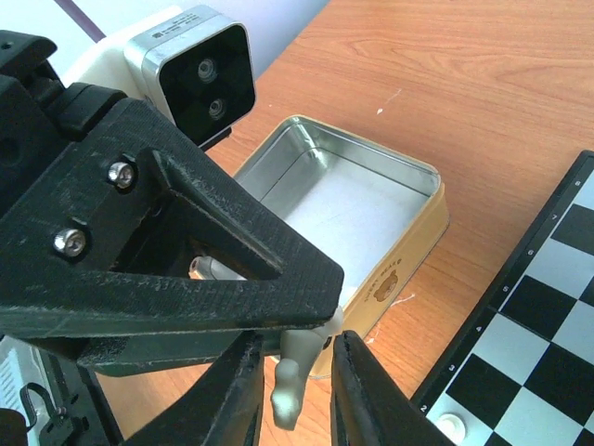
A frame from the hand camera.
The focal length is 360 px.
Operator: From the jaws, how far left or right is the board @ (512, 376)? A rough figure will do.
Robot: 5 inches to the right, more or less.
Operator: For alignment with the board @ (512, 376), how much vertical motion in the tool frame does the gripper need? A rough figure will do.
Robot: It's 4 inches down.
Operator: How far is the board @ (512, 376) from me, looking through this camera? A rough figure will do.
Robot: About 9 inches.
